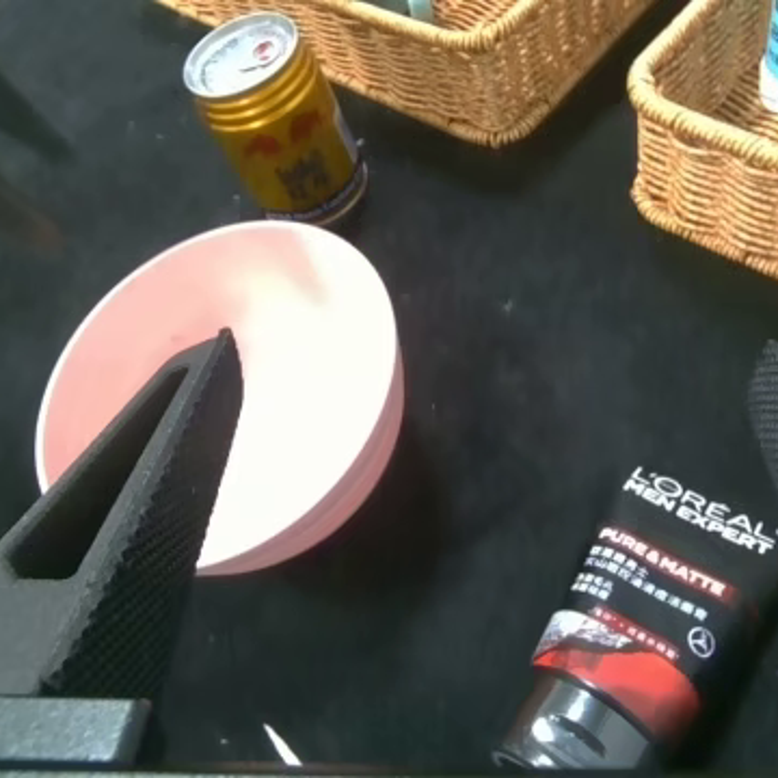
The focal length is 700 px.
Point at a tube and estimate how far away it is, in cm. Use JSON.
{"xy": [690, 565], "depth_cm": 24.1}
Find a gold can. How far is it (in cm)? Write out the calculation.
Position in the image: (258, 85)
Opposite edges: (225, 151), (333, 94)
Size in pixels = sqrt((333 - 225)**2 + (151 - 94)**2) = 122 px
True size ~ 6.1 cm
Depth = focal length * true size / size in pixels = 700 * 6.1 / 122 = 35.0 cm
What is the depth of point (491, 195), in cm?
37.5
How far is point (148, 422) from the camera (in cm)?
10.3
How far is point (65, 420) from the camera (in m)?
0.283
